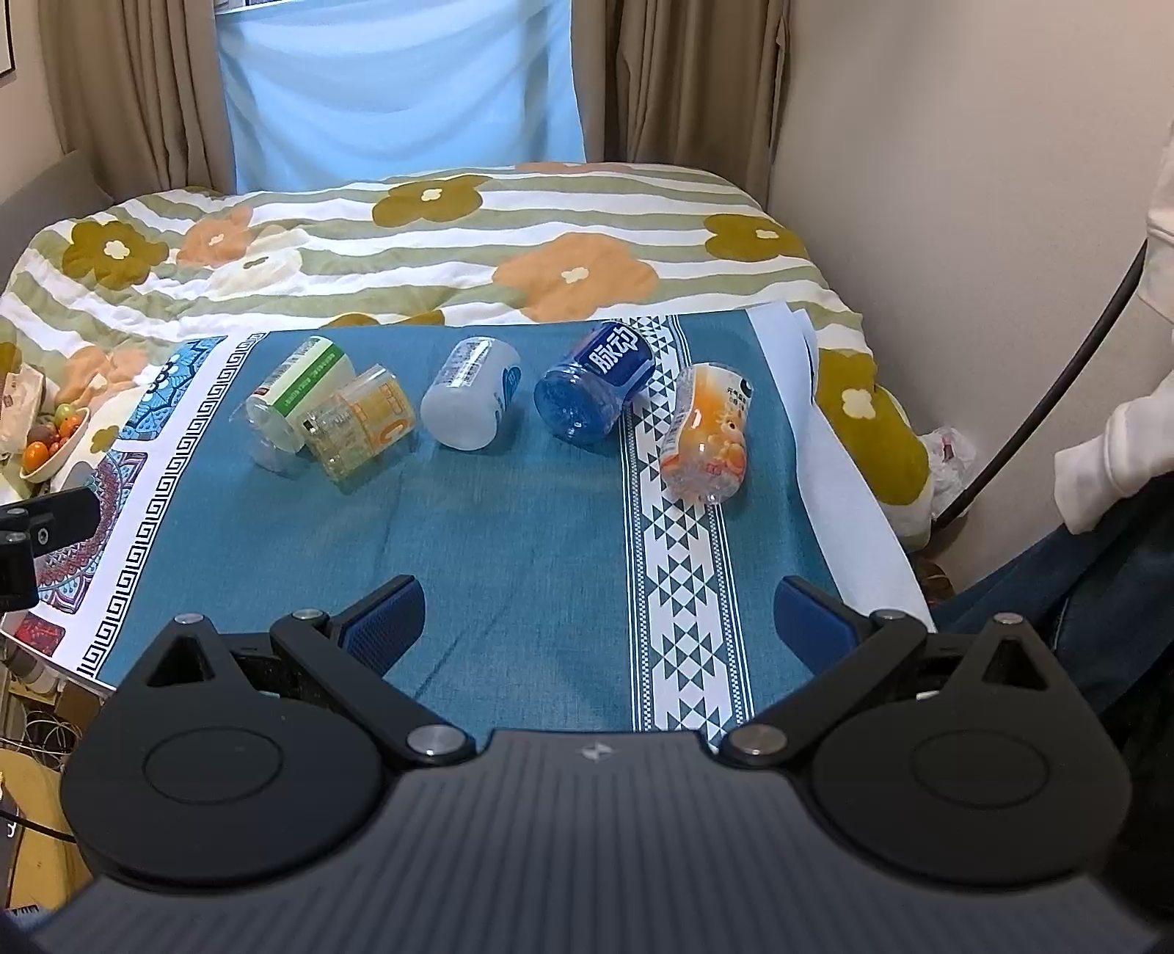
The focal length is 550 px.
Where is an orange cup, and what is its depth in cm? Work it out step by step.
Pixel: (709, 434)
Endpoints: (701, 503), (710, 363)
Apparent size = sqrt((710 - 701)^2 + (503 - 363)^2) = 140 px
Actual size ≈ 9.8 cm
Distance from the camera = focal length * actual size / apparent size = 550 * 9.8 / 140 = 38.5 cm
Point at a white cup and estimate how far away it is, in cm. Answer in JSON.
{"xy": [474, 404], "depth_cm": 38.3}
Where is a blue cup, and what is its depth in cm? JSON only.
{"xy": [599, 382], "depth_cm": 38.8}
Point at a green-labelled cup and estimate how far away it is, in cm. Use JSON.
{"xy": [298, 390], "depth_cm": 38.6}
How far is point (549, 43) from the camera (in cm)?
125.5
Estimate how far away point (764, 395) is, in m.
0.464
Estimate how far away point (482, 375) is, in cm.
39.2
